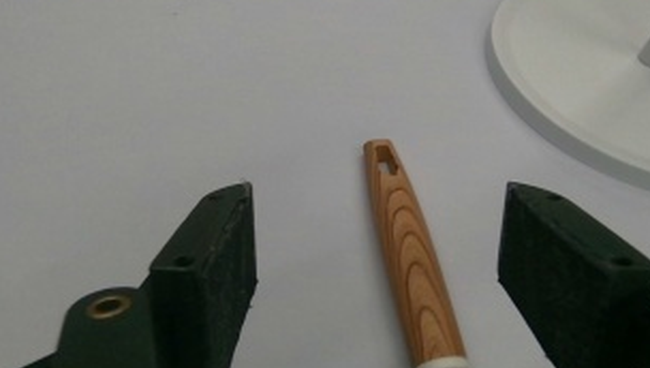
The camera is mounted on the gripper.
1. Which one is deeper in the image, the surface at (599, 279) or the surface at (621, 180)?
surface at (621, 180)
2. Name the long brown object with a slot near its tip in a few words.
A wood-grained utensil handle
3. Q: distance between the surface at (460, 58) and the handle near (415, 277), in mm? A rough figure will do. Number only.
175
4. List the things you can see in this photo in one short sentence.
A wood-grained handle, part of a round white object and two dark gripper fingers are seen over a pale surface.
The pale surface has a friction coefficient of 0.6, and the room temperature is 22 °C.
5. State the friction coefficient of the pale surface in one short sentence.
The pale surface has a friction coefficient of 0.6.
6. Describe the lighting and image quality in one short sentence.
The lighting is dim and even, and the image is slightly soft and grainy.
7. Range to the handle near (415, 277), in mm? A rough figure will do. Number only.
187
